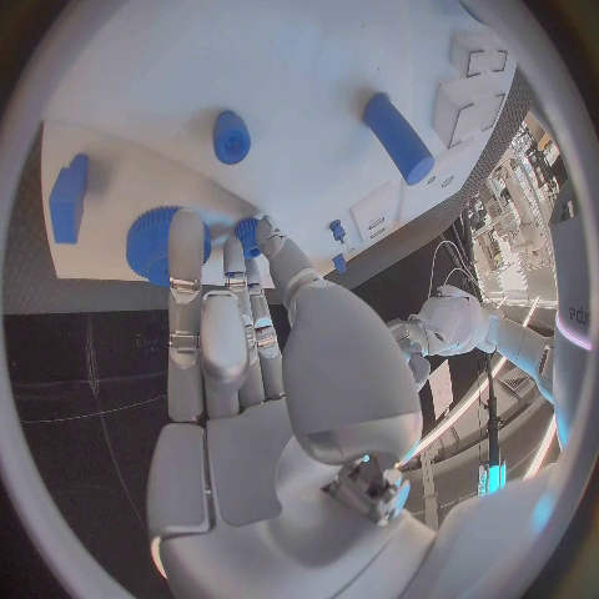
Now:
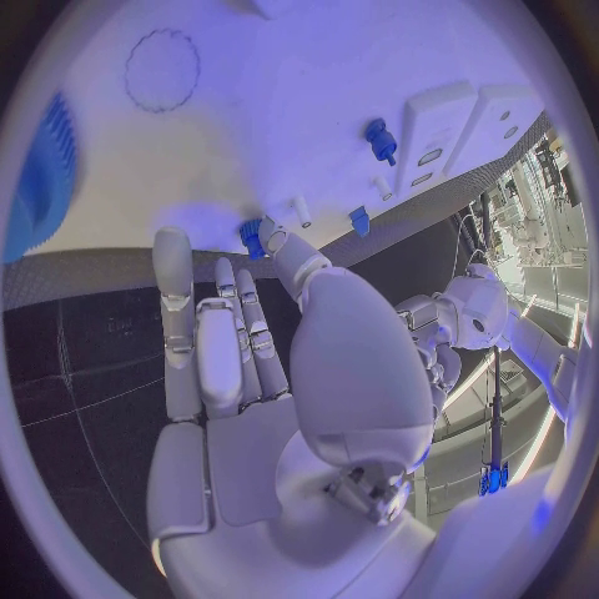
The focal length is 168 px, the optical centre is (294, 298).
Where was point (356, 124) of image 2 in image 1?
[322, 226]
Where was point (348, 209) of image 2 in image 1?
[331, 256]
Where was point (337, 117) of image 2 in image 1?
[312, 227]
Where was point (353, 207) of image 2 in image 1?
[334, 255]
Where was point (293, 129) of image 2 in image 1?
[292, 235]
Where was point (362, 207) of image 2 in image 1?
[340, 254]
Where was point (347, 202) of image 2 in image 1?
[327, 255]
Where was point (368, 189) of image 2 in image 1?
[340, 246]
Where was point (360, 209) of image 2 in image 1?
[339, 255]
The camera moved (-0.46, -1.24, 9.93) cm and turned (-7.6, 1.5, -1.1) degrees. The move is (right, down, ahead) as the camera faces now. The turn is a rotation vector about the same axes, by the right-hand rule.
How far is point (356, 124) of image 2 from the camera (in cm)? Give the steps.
In image 1: (322, 226)
Lens distortion: too large to triangulate
Depth ≈ 6.6 cm
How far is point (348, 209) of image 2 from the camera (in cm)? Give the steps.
In image 1: (331, 256)
Lens distortion: too large to triangulate
Depth ≈ 16.4 cm
